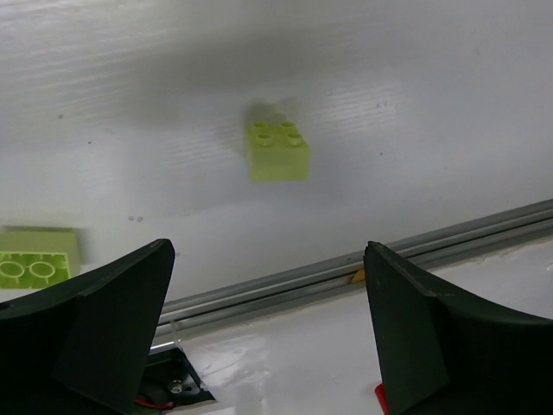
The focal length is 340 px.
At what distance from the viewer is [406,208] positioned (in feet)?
0.859

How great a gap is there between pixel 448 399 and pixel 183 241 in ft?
0.636

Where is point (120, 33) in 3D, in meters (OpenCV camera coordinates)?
(-0.074, -0.084, 0.158)

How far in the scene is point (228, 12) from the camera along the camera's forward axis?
0.162 meters

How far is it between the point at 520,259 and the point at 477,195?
0.107 meters

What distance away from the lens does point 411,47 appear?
0.190m

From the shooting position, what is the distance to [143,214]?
21.8cm

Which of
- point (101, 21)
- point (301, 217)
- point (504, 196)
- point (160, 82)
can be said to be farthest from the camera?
point (504, 196)

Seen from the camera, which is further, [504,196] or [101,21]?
[504,196]

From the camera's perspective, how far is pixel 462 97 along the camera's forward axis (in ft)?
0.705

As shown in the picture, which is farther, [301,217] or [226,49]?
[301,217]

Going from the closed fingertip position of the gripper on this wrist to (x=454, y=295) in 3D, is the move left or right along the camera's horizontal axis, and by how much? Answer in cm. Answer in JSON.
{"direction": "right", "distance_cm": 5.1}

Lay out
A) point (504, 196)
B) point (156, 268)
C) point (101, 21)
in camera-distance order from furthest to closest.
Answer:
point (504, 196), point (101, 21), point (156, 268)

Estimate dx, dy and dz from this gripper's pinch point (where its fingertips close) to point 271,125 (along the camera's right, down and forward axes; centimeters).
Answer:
(0.3, -6.5, 4.5)

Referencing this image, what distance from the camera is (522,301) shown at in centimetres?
36.9

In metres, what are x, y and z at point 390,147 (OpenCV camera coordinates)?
(0.076, -0.042, 0.226)

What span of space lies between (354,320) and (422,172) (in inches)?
6.22

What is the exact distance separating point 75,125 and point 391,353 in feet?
0.602

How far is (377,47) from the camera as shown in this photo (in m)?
0.186

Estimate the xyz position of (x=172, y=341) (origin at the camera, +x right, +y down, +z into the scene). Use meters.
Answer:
(-0.090, 0.113, 0.292)

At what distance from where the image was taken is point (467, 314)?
0.069 m

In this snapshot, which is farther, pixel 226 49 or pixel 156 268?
pixel 226 49

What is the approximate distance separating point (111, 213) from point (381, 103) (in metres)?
0.181

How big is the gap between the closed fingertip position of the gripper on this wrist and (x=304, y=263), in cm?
13.0

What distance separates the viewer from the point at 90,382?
0.088m

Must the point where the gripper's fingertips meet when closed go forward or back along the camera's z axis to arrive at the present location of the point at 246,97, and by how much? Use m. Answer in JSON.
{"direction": "forward", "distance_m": 0.038}

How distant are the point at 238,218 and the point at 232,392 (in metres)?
0.225
